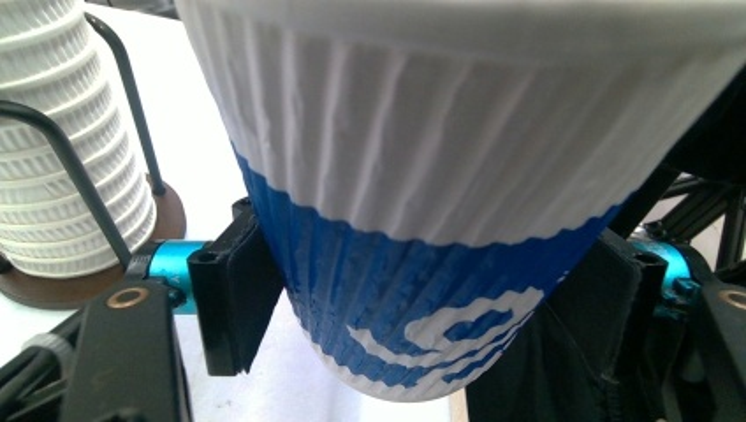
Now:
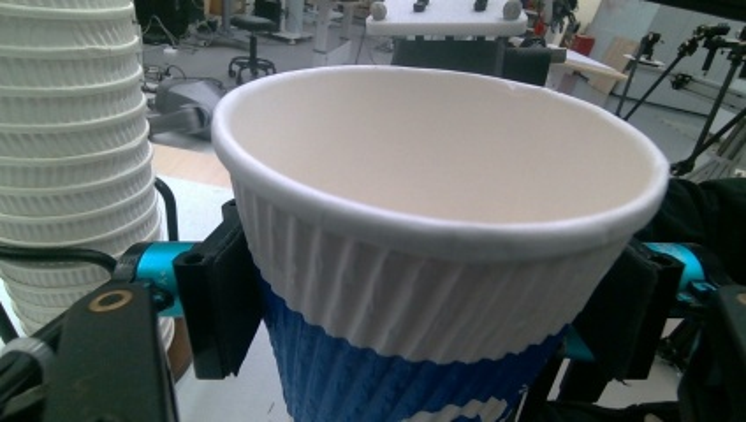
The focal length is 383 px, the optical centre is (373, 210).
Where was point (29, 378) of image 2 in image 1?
on the gripper
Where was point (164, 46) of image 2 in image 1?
out of view
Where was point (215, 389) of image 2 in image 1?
hidden
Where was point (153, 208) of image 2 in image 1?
[92, 51]
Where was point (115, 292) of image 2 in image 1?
on the gripper
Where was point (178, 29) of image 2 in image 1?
out of view
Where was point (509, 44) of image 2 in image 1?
out of view
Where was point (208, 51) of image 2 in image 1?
out of view
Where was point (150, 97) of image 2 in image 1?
out of view
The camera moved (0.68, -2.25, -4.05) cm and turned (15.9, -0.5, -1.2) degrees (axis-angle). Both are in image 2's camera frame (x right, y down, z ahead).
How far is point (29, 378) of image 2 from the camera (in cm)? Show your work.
In image 1: it moves with the camera, so can't triangulate
Estimated depth ≈ 5.9 cm
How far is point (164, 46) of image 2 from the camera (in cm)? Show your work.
In image 1: out of view, so can't triangulate
Estimated depth ≈ 322.6 cm
